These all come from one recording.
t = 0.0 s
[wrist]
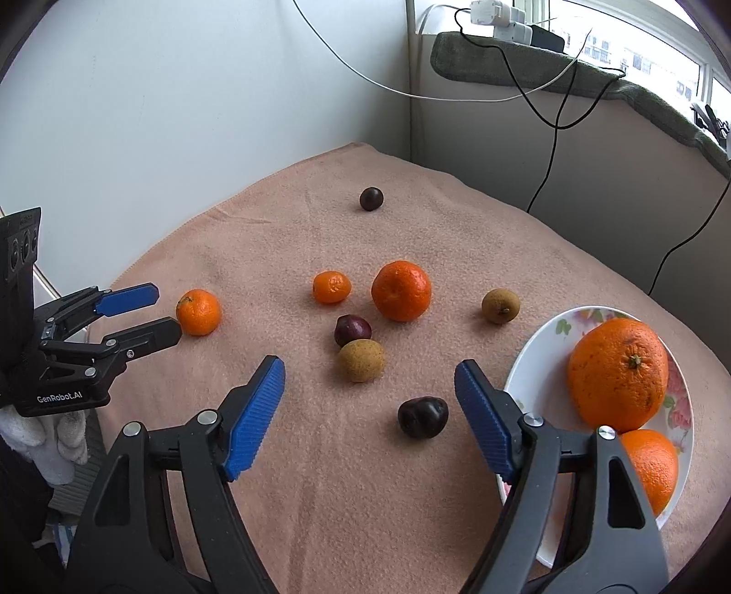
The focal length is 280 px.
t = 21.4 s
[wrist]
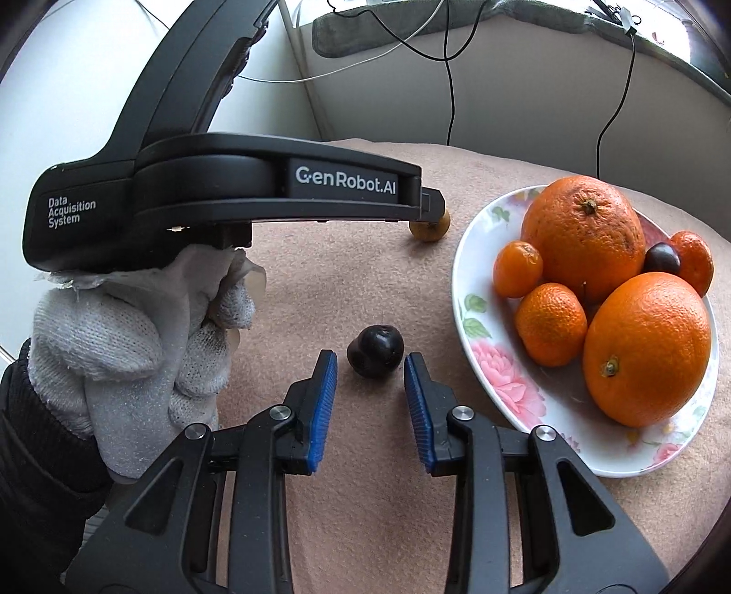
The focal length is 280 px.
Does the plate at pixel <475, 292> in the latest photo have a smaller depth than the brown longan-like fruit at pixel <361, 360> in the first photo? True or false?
true
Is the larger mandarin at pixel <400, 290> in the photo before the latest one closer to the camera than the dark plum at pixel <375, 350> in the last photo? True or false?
false
